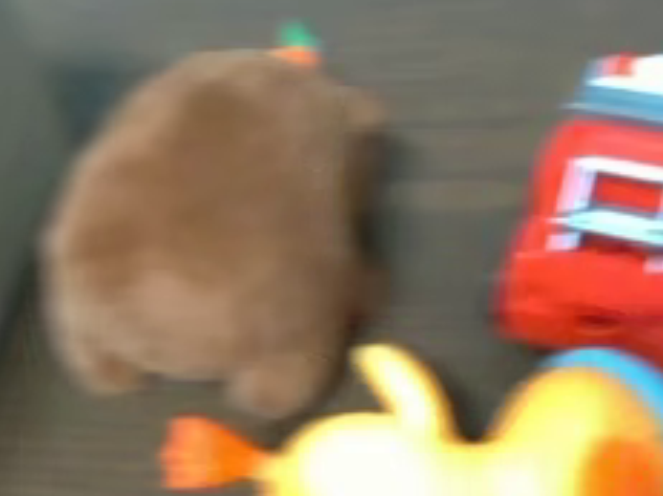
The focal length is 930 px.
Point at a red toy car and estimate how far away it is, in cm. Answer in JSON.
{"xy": [621, 268], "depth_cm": 22.7}
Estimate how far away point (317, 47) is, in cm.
39.9
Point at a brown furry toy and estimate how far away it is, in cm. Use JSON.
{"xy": [205, 262], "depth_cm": 23.8}
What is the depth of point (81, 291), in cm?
24.8
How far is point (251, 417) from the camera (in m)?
0.273
